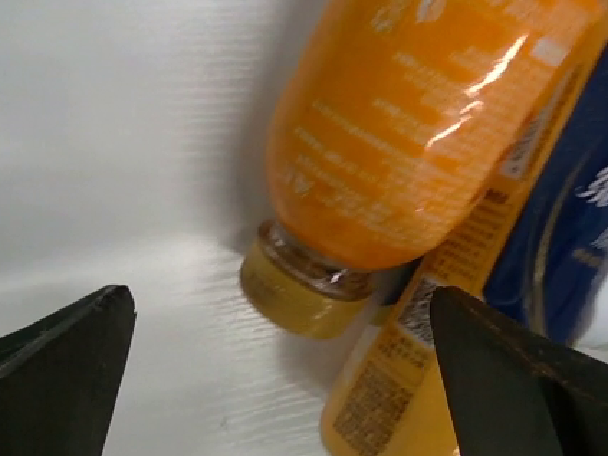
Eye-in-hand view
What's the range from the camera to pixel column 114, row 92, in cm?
~16.6 cm
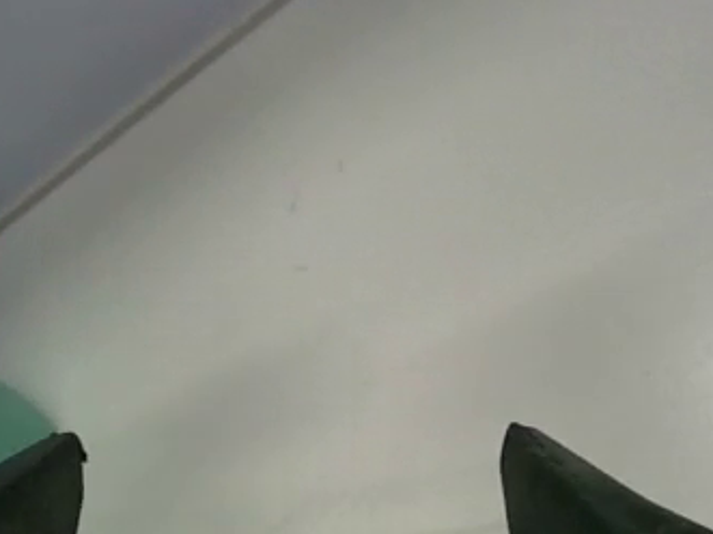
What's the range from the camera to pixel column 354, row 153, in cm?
~58.6 cm
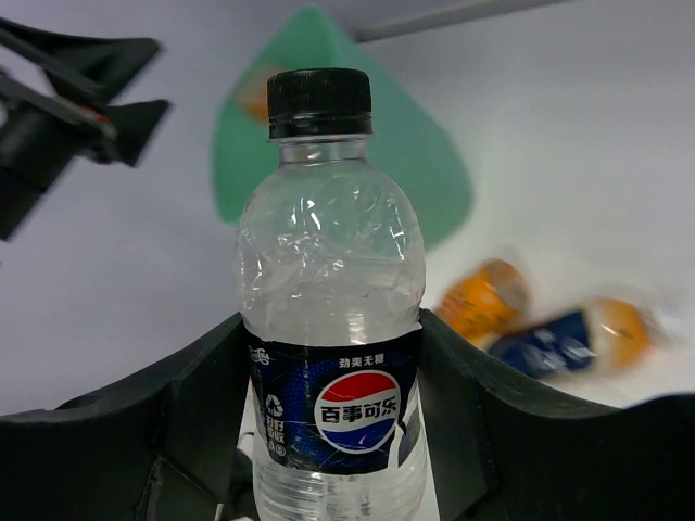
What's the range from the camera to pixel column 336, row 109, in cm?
~11.4 cm
